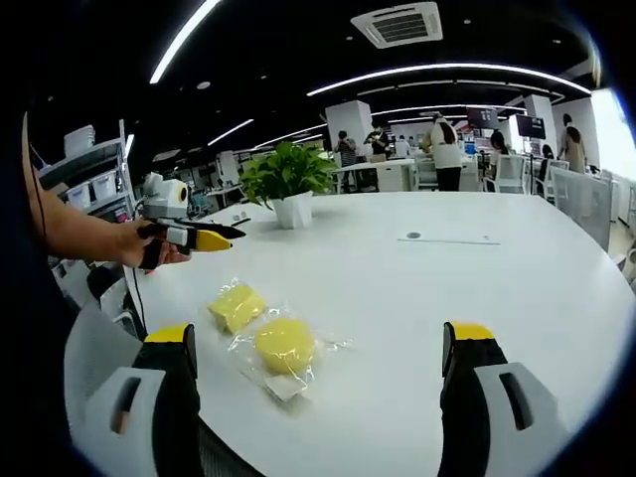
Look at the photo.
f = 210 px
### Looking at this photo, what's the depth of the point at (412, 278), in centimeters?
Somewhere near 37.2 cm.

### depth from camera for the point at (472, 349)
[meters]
Estimated at 0.063 m.

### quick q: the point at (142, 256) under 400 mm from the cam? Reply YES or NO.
YES

